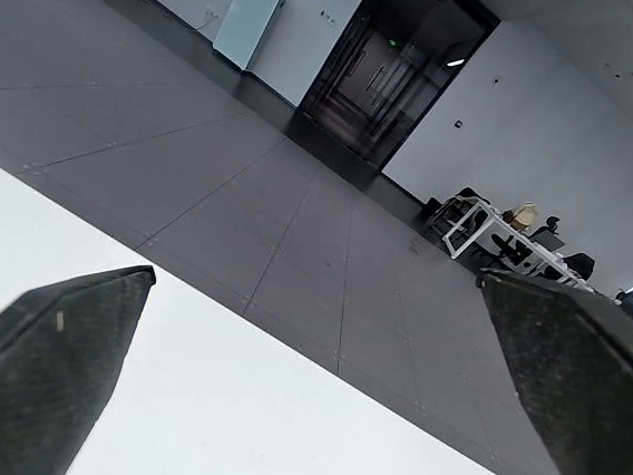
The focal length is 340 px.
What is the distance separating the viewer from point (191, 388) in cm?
24.5

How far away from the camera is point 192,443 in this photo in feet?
0.713

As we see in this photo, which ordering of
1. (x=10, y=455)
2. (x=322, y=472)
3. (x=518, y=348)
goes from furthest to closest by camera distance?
(x=322, y=472)
(x=518, y=348)
(x=10, y=455)

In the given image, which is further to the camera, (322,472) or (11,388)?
(322,472)

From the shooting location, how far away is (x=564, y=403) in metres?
0.065

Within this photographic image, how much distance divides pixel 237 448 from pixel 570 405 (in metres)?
0.230

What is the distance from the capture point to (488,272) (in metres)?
0.095

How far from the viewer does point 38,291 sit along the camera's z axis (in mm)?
67

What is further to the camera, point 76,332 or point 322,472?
point 322,472

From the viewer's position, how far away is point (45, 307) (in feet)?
0.204

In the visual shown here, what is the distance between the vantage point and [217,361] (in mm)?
275

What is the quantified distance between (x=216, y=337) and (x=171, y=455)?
0.101 meters

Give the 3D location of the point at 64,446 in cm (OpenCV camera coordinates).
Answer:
(-5.0, 4.1, 6.4)

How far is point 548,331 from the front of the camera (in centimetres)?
7.0

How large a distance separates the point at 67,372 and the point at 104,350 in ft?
0.040

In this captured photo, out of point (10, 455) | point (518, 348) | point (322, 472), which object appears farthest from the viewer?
point (322, 472)

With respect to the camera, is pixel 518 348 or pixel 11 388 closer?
pixel 11 388

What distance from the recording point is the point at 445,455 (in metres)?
0.345

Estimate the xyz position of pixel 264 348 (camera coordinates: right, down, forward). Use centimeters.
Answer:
(-4.9, 10.5, 31.6)

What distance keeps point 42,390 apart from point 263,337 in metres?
0.274

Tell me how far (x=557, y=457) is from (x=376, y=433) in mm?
289

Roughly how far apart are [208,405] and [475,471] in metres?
0.306

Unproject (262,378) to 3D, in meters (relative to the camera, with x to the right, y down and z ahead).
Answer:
(-0.047, 0.123, 0.288)
